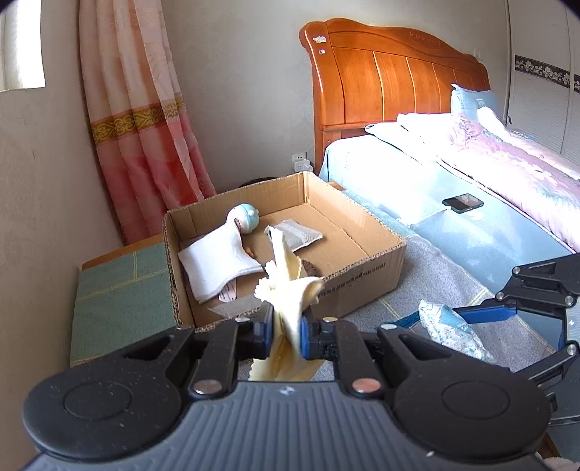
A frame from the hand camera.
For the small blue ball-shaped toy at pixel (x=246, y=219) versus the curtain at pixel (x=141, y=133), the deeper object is the curtain.
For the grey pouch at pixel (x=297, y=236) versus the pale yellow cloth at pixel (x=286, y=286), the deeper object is the grey pouch.
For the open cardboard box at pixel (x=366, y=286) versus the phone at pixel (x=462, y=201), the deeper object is the phone.
